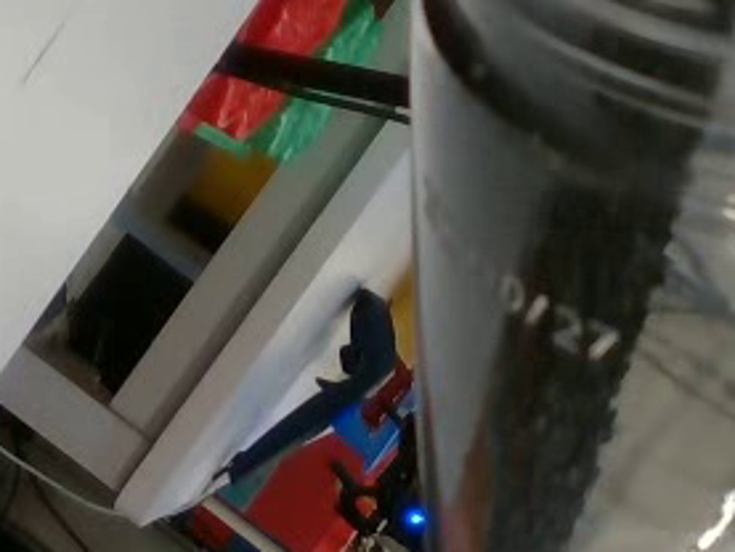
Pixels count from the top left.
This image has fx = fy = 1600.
(1) Which is farther from the spot the photo was taken from, the spot at column 335, row 343 or the spot at column 165, row 359? Tell me briefly.
Solution: The spot at column 335, row 343 lies farther out.
(2) how far between the spot at column 165, row 359 and the spot at column 335, row 343
[mm] Tell me briefly.
Solution: Around 431 millimetres.
(3) Which sits closer to the camera, the spot at column 141, row 258 or the spot at column 19, row 325, in this frame? Tell me briefly.
Solution: That's the spot at column 19, row 325.
(4) How far away from the viewer does the spot at column 293, row 317 sit in mm? Tell me briefly.
Solution: Looks like 1166 millimetres.
(5) What distance is there between the spot at column 19, row 325 and the spot at column 293, row 317 in mm? Tell me briefly.
Solution: Just about 529 millimetres.
(6) what depth is the spot at column 372, row 192 at
[mm] Tell me briefly.
Solution: The camera is 1179 millimetres from the spot at column 372, row 192.
(7) Depth estimate for the spot at column 102, row 322, please. [mm] Tell me briefly.
Solution: 2166 millimetres or so.
